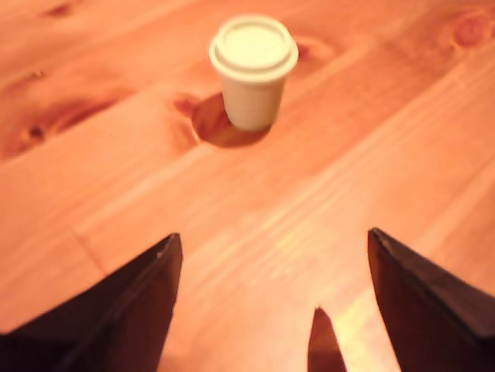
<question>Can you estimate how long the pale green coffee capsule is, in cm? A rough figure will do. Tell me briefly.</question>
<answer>close to 5 cm</answer>
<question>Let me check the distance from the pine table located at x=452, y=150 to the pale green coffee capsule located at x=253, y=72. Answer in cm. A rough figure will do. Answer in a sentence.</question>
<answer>That's roughly 10 cm.</answer>
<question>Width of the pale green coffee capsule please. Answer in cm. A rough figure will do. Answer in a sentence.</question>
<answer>It measures about 3 cm.</answer>
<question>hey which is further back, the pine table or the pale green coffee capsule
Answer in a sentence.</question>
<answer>The farther one is the pine table.</answer>
